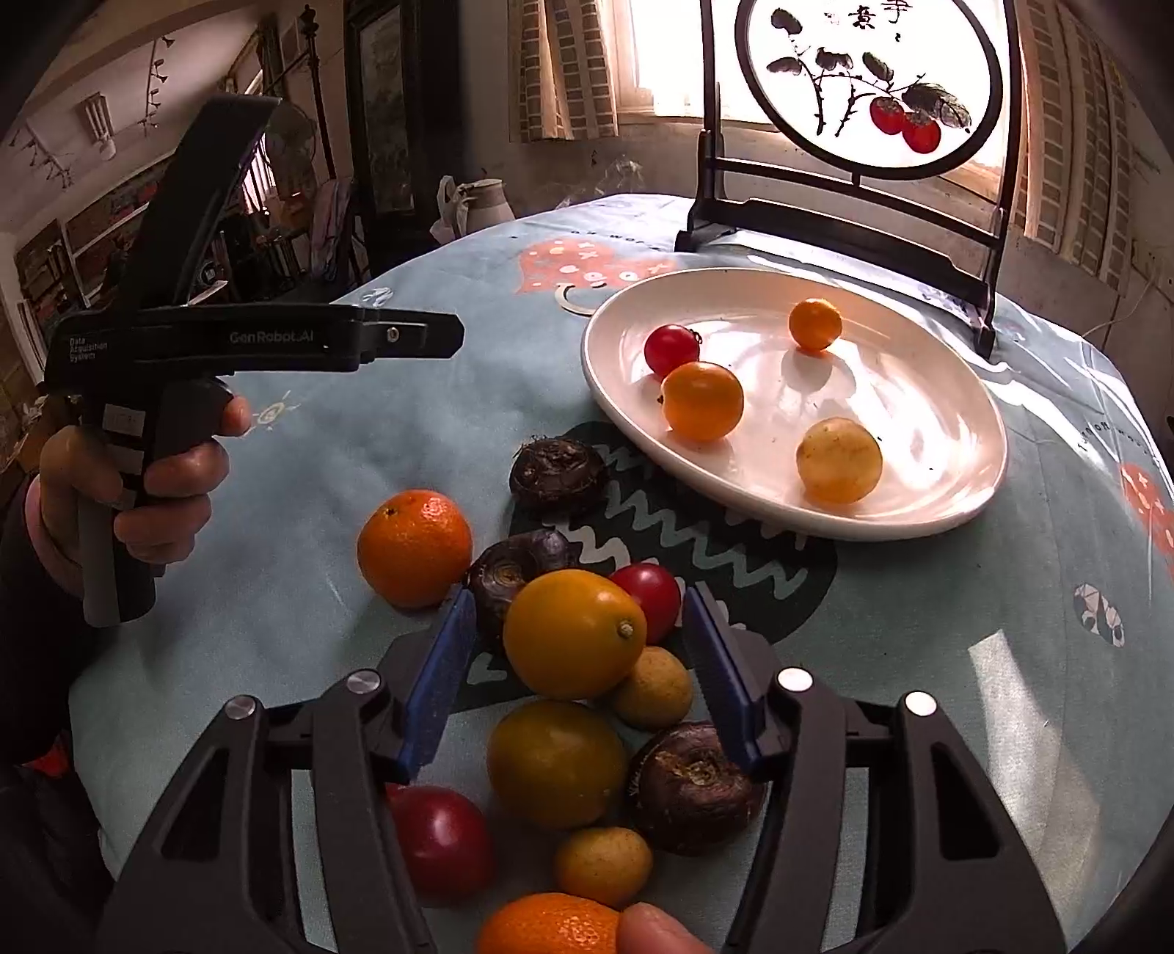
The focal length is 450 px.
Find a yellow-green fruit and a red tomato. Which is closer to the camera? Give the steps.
Yellow-green fruit: at (605, 866), depth ≈ 8.4 cm
Red tomato: at (650, 584), depth ≈ 14.5 cm
Depths: 8.4 < 14.5
Closer to the camera: yellow-green fruit
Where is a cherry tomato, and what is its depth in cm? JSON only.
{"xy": [670, 346], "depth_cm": 23.8}
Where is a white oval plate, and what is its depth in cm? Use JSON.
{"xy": [886, 376], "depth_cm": 24.9}
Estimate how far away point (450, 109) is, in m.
1.130
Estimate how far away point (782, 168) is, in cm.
37.4
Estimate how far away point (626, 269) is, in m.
0.390
